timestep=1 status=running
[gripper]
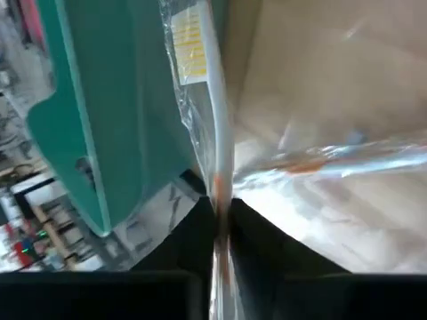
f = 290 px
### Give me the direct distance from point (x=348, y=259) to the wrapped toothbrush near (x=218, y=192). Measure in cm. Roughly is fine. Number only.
16

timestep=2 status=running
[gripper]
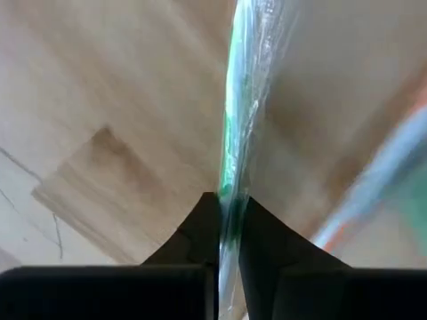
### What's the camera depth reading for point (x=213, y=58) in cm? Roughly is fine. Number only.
9

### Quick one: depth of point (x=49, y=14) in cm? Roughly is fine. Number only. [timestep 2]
8

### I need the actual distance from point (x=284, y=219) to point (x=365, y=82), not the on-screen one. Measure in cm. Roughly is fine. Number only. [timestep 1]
13

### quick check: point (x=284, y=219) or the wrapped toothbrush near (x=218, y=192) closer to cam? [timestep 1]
wrapped toothbrush near (x=218, y=192)

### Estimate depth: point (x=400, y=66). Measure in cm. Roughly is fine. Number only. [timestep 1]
14

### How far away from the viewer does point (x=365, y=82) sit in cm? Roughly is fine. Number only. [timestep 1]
15

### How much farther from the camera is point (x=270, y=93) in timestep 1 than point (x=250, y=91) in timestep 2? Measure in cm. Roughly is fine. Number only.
10

